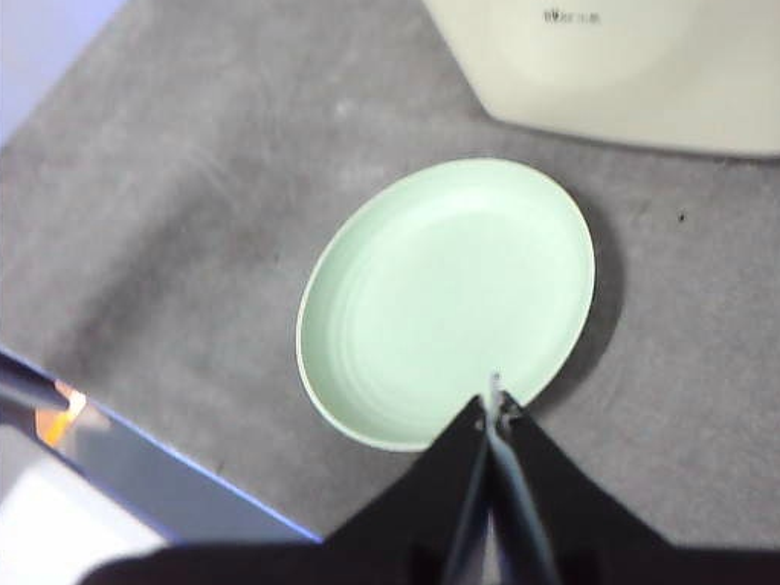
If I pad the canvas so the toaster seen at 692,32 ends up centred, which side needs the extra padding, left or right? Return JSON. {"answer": "right"}
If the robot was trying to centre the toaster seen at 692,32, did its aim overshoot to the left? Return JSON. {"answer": "yes"}
